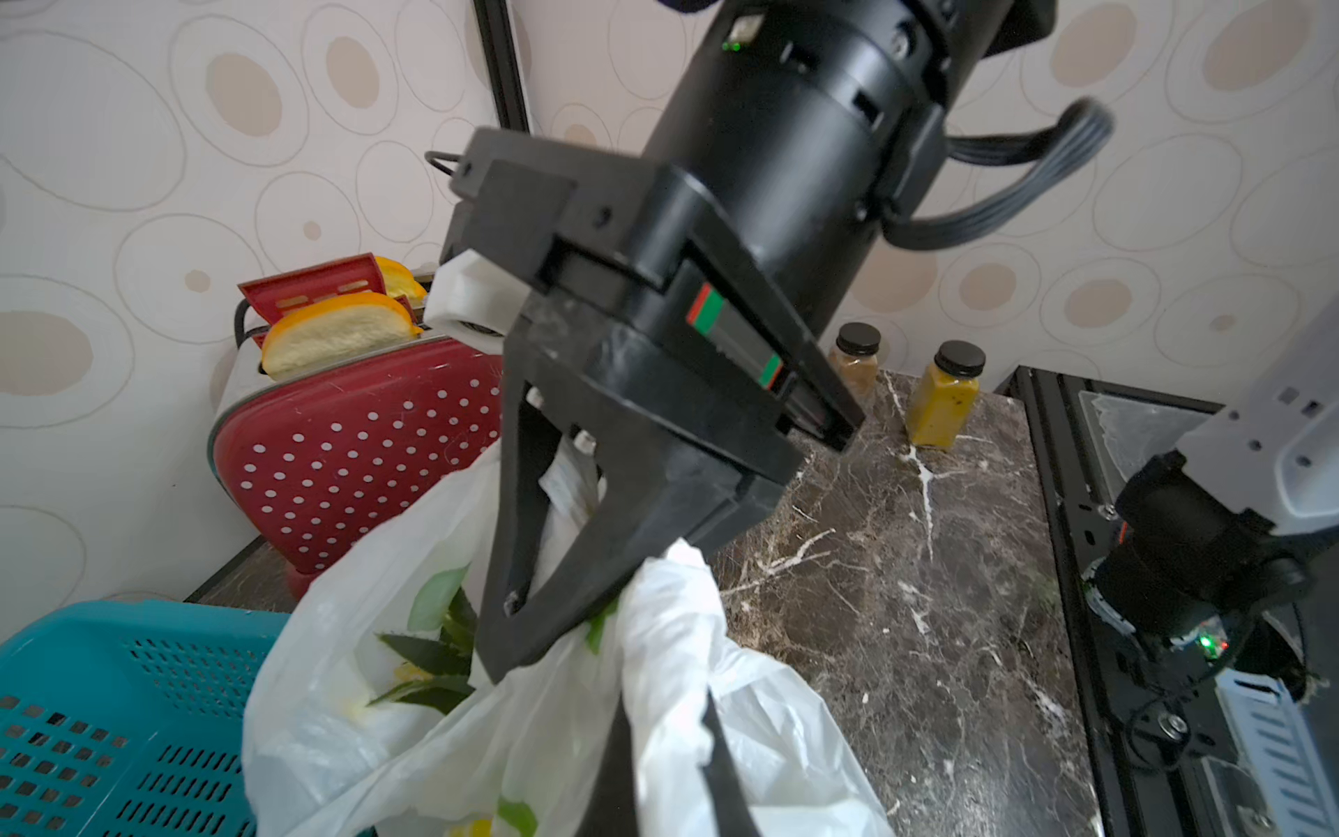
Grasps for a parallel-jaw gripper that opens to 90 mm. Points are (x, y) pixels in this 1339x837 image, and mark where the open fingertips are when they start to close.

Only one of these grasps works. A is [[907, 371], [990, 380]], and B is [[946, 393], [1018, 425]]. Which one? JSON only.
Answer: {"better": "A", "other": "finger_hits_object"}

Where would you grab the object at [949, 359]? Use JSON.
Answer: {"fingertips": [[916, 377], [983, 382]]}

